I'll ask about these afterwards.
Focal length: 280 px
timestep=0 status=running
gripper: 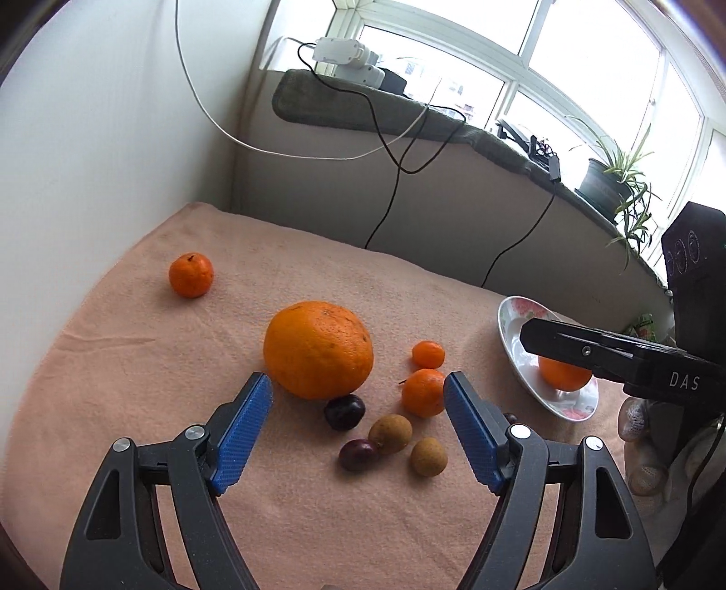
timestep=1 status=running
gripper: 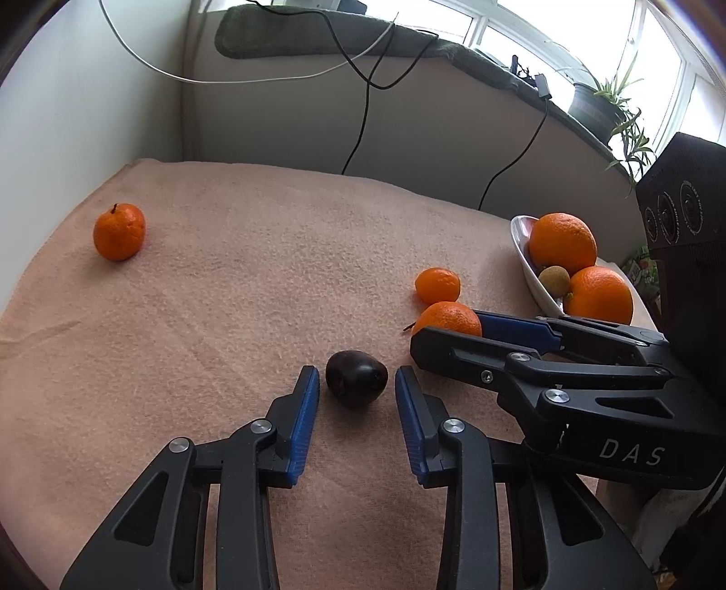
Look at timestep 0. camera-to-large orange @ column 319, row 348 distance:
0.154 m
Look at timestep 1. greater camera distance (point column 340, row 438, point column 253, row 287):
point column 253, row 287
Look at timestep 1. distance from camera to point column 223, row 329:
0.128 m
